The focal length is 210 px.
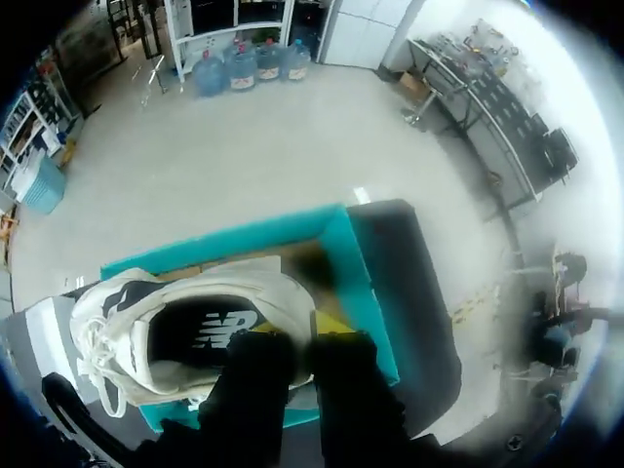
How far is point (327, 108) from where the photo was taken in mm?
1608

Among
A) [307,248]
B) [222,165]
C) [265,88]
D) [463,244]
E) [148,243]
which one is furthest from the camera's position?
[265,88]

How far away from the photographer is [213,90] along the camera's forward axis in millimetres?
1419

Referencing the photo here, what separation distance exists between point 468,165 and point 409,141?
3.033 ft

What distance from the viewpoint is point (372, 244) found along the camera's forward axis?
0.45 metres

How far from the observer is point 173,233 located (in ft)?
3.69

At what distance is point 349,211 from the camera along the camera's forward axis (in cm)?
46.3

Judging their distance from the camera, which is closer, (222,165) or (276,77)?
(222,165)

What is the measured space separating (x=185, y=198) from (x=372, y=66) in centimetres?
276.9

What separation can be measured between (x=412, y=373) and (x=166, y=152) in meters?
1.95

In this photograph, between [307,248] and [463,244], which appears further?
[463,244]

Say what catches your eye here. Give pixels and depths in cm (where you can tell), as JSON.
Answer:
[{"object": "shoe", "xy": [185, 331]}, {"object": "shoebox", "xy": [366, 273], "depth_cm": 26.5}]

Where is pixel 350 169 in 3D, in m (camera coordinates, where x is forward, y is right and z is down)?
(1.439, 0.329, -0.496)

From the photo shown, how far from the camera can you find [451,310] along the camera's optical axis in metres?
1.25

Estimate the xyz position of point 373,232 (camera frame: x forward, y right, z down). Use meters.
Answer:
(0.457, 0.157, -0.009)

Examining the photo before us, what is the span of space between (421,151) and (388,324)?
185.9cm

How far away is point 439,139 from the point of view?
176.5 cm

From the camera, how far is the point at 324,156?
1440mm
